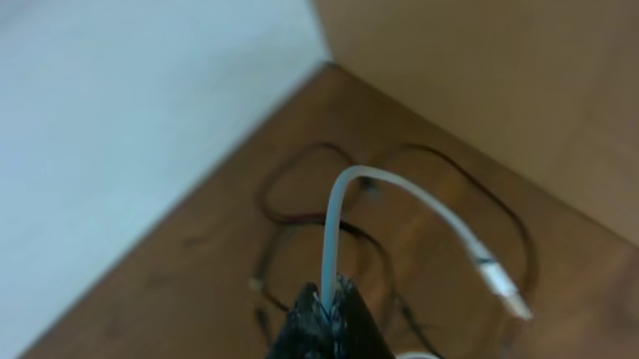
i need the depth for the spot at <201, 53>
(Unit: millimeters) Reply in plain English.
554 mm from the camera.

What depth would a depth sensor at the camera report for the spot at <563, 352>? (Unit: millimeters) Reply in plain English.
It's 448 mm away.

Depth of the spot at <475, 1> from the viewer? (Unit: millimeters) Reply in plain English.
Roughly 373 mm from the viewpoint.

How far off is the spot at <570, 314> from whoever took this picture? (Unit: millimeters) Reply in plain English.
461 mm from the camera.

